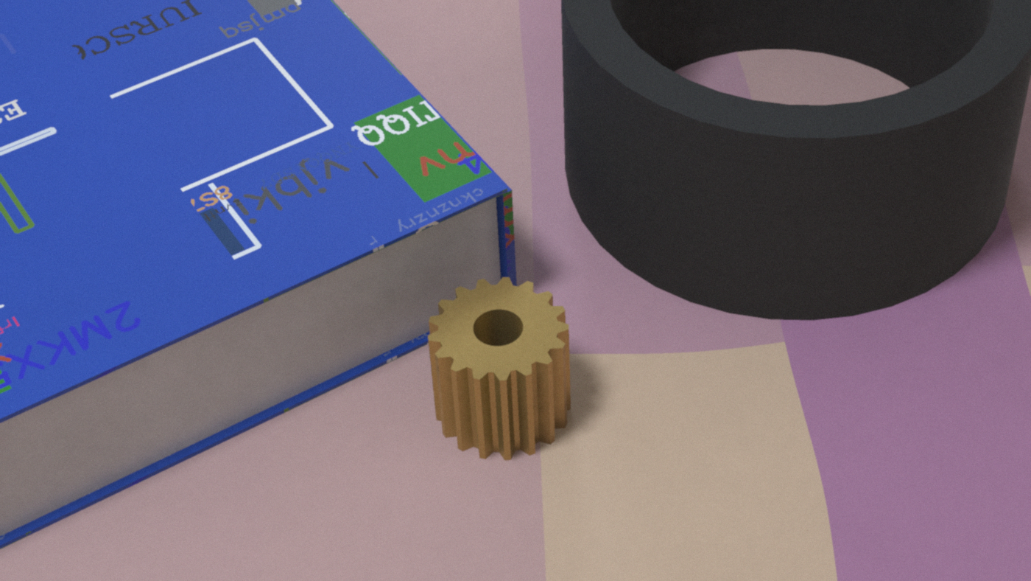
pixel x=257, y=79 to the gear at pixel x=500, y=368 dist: 0.088 m
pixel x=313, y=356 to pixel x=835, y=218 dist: 0.102 m
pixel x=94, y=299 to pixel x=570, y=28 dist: 0.105 m
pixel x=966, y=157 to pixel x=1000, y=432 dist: 0.052 m
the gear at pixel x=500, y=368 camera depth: 0.350 m
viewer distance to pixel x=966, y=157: 0.368 m
